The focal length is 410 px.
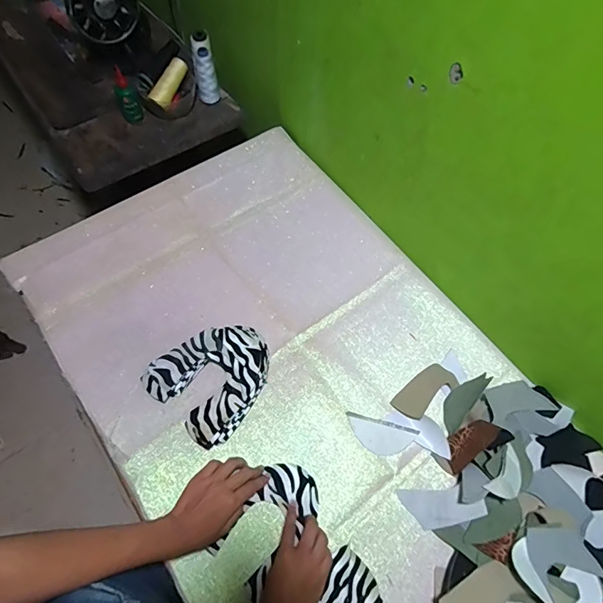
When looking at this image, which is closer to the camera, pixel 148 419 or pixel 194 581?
pixel 194 581

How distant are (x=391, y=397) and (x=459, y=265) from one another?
0.25 m

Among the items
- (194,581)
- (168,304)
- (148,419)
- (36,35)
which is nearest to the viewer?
(194,581)

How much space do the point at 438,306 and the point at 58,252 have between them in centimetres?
69.8

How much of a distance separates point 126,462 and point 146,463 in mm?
29

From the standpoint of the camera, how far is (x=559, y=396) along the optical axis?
64.9cm

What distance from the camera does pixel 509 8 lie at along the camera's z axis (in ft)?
1.39

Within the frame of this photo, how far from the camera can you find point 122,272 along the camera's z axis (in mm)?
757

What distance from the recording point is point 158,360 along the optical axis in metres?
0.64

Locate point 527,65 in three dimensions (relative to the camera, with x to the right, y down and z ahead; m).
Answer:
(0.237, -0.248, 0.430)

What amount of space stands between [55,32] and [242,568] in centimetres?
126.0

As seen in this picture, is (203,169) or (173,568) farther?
(203,169)

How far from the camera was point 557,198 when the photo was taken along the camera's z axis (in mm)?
478

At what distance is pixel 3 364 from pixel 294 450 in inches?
49.26

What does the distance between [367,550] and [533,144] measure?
56.2 centimetres

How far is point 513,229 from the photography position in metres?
0.55

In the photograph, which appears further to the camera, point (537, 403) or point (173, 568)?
point (537, 403)

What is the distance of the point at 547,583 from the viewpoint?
50.9 cm

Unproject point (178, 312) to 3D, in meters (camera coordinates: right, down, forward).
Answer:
(-0.216, 0.019, 0.718)

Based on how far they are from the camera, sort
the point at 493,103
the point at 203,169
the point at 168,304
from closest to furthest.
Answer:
the point at 493,103
the point at 168,304
the point at 203,169

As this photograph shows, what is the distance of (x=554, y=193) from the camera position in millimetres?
478

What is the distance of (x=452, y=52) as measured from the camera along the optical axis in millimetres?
495

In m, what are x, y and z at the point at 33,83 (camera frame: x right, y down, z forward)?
(-0.712, -0.578, 1.086)
